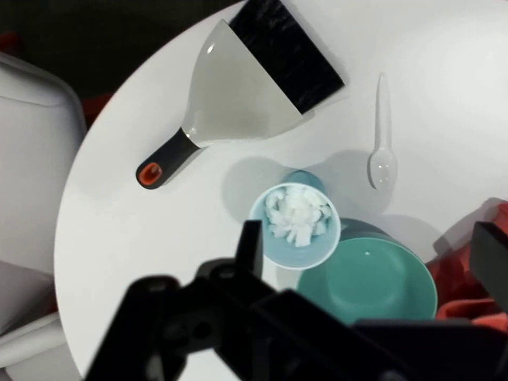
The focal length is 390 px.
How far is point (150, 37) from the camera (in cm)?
122.6
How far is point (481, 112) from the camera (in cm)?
46.7
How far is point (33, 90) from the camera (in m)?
0.77
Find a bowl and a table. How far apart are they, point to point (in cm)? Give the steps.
Bowl: at (374, 281), depth ≈ 53.8 cm
Table: at (480, 133), depth ≈ 47.3 cm
Gap across the image ≈ 22.7 cm
Depth gap = 53.8 − 47.3 = 6.5 cm
Total distance = √(gap across the image² + depth gap²) = √(22.7² + 6.5²) = 23.6 cm
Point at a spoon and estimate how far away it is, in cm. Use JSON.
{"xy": [383, 133], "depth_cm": 48.4}
